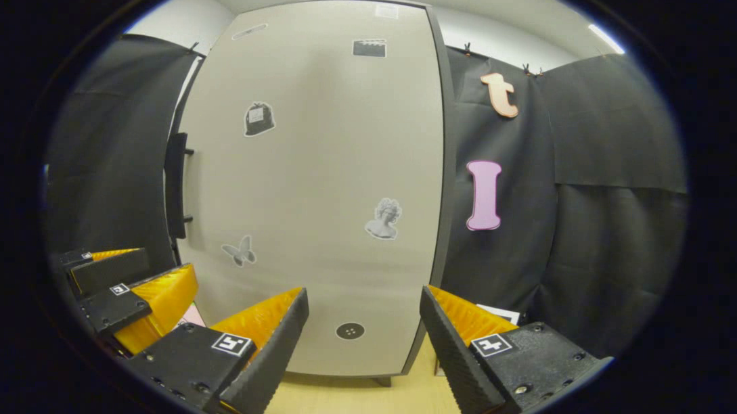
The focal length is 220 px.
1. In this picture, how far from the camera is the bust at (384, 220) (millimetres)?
~247 millimetres
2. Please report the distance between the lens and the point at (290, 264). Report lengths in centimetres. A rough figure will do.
~24 centimetres
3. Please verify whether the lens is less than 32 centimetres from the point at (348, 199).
yes
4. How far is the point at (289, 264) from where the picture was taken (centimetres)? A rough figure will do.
~24 centimetres
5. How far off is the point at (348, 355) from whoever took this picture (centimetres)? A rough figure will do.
~27 centimetres
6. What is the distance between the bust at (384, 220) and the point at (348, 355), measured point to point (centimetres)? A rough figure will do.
~26 centimetres
